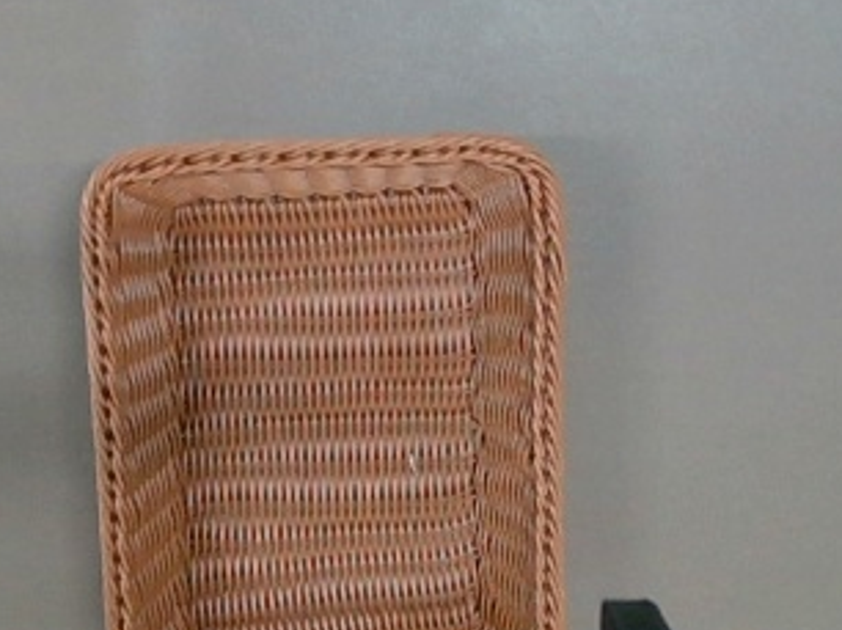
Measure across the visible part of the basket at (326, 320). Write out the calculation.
True size ≈ 24.1 cm
Edge pixels: (98, 459), (560, 444)
Size in pixels = √((560 − 98)² + (459 − 444)²) = 462 px
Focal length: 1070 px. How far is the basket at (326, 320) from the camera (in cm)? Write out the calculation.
Depth = focal length × true size / size in pixels = 1070 × 24.1 / 462 = 55.8 cm
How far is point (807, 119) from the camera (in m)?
0.593
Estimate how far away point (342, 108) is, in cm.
58.9
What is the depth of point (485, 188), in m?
0.575
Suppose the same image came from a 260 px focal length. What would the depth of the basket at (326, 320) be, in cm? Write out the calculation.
Depth = focal length × true size / size in pixels = 260 × 24.1 / 462 = 13.6 cm
